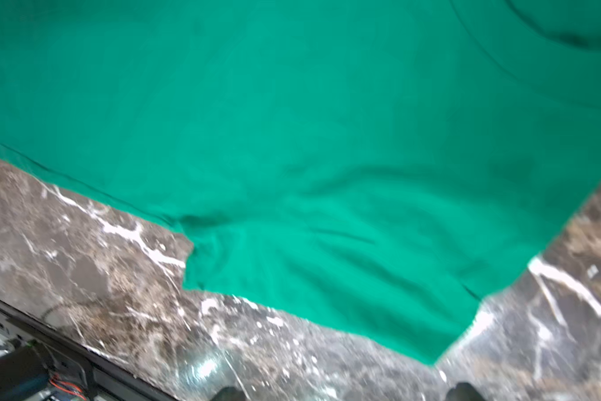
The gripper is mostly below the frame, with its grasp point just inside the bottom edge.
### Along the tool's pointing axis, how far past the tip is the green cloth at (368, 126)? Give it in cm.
11.5 centimetres

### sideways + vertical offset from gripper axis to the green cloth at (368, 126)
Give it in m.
0.012 metres right and 0.061 metres up

